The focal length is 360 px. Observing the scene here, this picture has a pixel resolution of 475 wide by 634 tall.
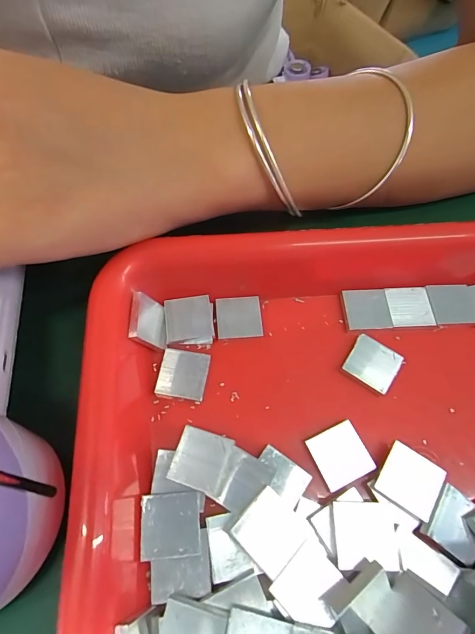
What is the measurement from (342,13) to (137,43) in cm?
77.6

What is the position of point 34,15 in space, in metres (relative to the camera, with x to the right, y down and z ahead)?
(-0.095, -0.140, 0.167)

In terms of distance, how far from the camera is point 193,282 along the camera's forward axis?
16.3 cm

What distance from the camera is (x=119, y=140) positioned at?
13.1cm

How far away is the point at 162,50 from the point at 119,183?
0.103 metres

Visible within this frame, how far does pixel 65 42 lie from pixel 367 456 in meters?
0.239

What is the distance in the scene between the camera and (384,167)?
0.532 ft

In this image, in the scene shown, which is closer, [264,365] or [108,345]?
[108,345]

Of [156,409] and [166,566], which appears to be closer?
[166,566]

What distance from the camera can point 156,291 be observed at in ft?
0.518

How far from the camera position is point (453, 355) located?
0.169 m

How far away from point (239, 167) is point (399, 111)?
7.6cm

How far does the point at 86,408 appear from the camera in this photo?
0.126 meters

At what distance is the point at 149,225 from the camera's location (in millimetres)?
148

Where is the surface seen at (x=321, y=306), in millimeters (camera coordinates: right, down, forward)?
(40, -5, 170)

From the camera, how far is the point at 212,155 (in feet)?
0.471

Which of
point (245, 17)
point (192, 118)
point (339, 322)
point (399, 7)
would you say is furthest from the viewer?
point (399, 7)

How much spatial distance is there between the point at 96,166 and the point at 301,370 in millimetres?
114

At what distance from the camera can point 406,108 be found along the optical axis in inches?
6.10

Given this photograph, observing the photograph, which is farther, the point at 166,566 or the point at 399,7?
the point at 399,7

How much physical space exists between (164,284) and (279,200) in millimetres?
62

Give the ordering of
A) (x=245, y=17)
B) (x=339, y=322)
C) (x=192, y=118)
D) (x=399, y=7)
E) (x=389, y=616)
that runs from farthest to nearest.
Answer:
(x=399, y=7) → (x=245, y=17) → (x=339, y=322) → (x=192, y=118) → (x=389, y=616)

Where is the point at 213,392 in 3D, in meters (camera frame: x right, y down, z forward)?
(-0.010, 0.032, 0.152)
